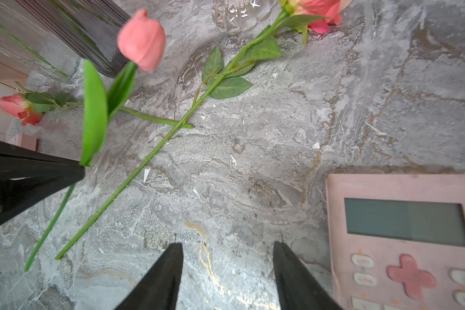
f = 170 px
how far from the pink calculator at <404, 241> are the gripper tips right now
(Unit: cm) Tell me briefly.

It measures 11.5 cm.

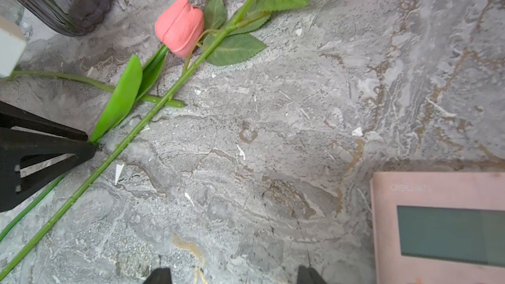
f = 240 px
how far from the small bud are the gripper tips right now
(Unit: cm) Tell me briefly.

It measures 18.6 cm.

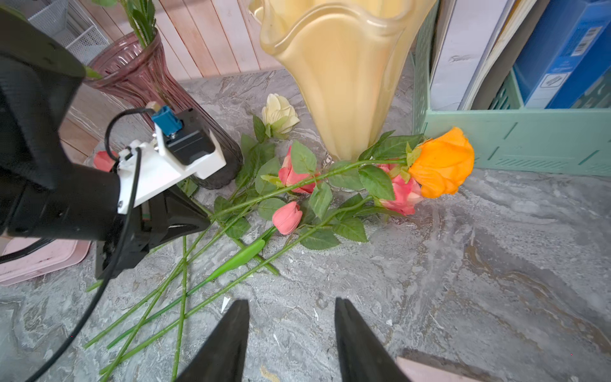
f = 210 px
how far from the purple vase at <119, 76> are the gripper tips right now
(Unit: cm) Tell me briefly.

It measures 27.6 cm.

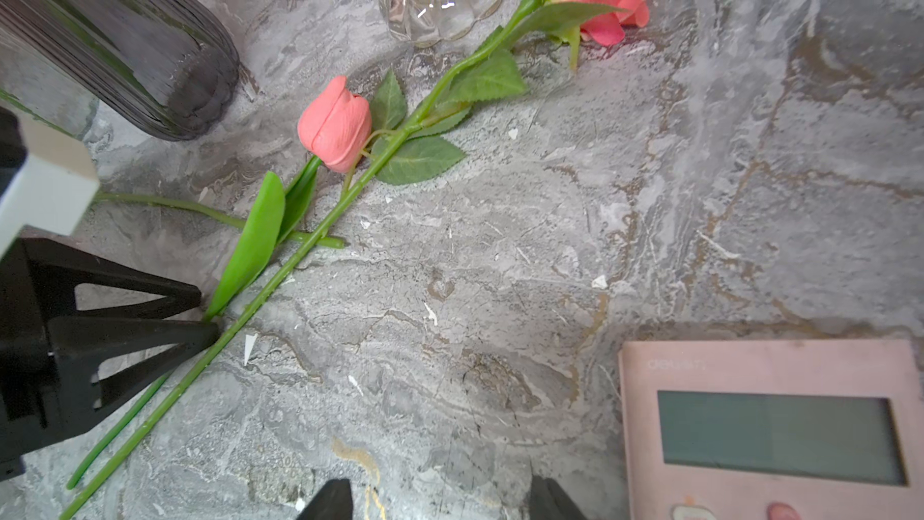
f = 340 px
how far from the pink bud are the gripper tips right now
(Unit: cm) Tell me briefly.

It measures 18.2 cm.

